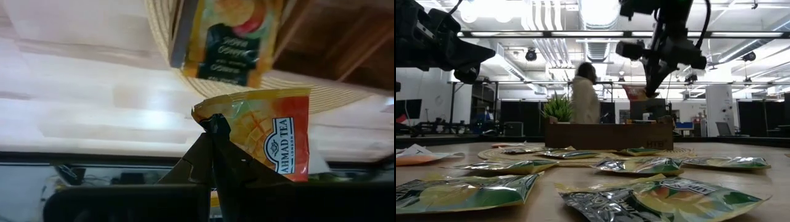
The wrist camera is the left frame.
> How far off is the red-pink tea sachet seen at 270,139 from whoever took this picture?
That's 4.5 inches.
> How far off is point 257,81 from whoever took this picture?
That's 6.4 inches.
> How far off is point 24,49 from whoever took this picture?
That's 7.5 inches.
> How far off is point 39,50 from whoever took this picture?
That's 7.6 inches.
> How far off is point 43,97 from whoever took this picture?
That's 9.5 inches.
> How far off is point 261,154 from whoever took this picture?
That's 4.5 inches.
> Okay, point 261,42 versus point 256,112: which one's closer to the camera?
Point 256,112 is closer to the camera.
